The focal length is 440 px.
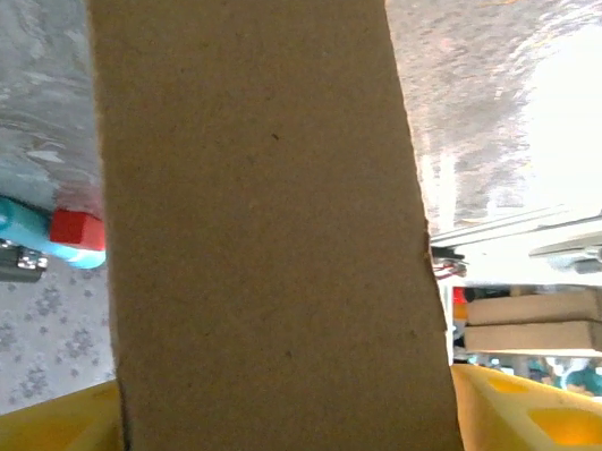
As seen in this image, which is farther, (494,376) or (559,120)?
(559,120)

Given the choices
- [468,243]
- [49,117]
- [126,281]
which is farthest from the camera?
[468,243]

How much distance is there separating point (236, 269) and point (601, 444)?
0.060 metres

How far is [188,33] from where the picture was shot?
0.075m

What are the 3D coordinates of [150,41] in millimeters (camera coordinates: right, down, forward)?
(-25, -31, 74)

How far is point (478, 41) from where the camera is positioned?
0.372 feet

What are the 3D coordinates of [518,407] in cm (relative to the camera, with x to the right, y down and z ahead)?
(3.5, 3.0, 7.1)

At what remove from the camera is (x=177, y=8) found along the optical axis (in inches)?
2.94

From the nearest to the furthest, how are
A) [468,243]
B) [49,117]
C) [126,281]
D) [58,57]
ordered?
[126,281] < [58,57] < [49,117] < [468,243]

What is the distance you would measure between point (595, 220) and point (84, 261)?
0.495 meters

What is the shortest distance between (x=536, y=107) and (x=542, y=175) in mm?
79

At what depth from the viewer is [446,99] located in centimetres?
14.6

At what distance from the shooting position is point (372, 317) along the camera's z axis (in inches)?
2.97

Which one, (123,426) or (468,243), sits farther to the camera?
(468,243)

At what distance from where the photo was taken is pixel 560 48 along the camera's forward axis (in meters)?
0.113

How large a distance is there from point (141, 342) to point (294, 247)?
2.8 cm

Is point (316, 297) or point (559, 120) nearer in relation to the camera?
point (316, 297)

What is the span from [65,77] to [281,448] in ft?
0.464

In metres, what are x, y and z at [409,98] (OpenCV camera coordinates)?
(0.036, -0.043, 0.147)

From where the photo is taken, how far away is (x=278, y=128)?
7.6 cm

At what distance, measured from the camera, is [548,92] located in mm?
136

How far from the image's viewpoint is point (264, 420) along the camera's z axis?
6.9cm

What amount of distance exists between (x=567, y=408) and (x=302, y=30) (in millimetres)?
79
